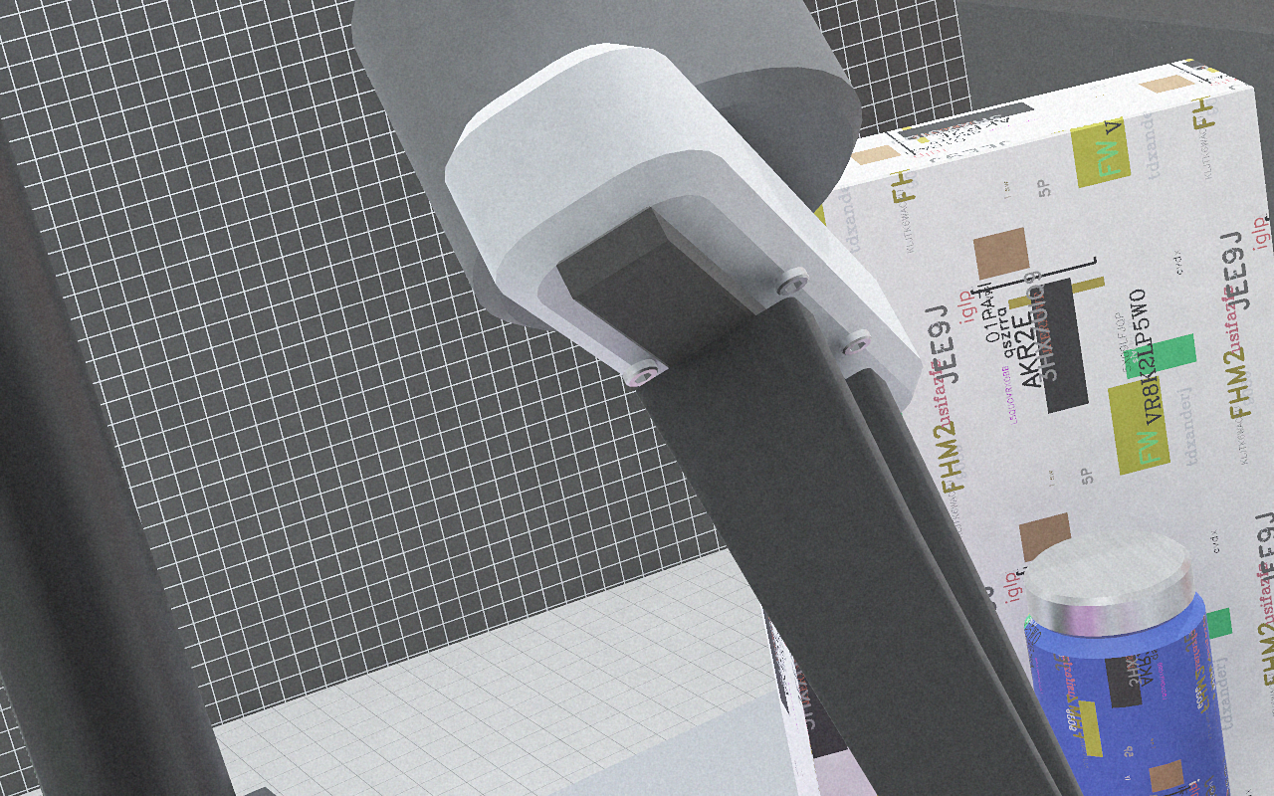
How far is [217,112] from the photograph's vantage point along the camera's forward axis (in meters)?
2.930

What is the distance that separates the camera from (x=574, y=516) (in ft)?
10.600

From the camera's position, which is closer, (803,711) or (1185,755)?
(1185,755)

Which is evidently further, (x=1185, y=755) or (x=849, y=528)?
(x=1185, y=755)

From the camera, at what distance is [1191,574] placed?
2.717 ft

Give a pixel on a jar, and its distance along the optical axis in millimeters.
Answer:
(1126, 665), 816 millimeters

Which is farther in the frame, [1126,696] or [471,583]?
[471,583]

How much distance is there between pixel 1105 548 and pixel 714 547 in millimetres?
2475

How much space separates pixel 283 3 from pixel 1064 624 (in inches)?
88.27

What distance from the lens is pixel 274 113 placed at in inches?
116.33

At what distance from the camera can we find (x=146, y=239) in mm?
2936

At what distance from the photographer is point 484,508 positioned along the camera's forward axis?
318.1 cm

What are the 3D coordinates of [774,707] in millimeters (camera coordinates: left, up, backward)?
(-62, -139, -1122)

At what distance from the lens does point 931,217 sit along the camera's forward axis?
0.853 m

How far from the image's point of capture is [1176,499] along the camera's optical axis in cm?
90.2

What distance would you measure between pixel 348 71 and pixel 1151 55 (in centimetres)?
113.8

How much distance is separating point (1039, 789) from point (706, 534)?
9.815 feet

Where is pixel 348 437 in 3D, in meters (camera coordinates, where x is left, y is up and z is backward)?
(0.357, -0.049, -3.090)
